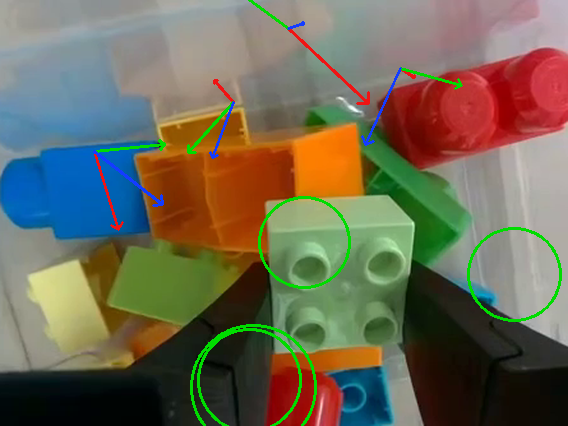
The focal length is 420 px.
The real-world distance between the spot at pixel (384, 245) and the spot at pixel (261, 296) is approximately 1 in.
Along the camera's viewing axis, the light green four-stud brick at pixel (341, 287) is 4 in out.
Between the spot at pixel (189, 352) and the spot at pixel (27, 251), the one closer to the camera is the spot at pixel (189, 352).
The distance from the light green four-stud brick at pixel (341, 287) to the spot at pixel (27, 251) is 6 in.
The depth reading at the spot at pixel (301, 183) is 4 in.
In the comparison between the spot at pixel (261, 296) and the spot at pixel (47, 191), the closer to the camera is the spot at pixel (261, 296).
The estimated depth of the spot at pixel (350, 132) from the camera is 5 in.
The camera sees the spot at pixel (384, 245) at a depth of 3 in.
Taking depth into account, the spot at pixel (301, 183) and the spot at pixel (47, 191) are 3 in apart.
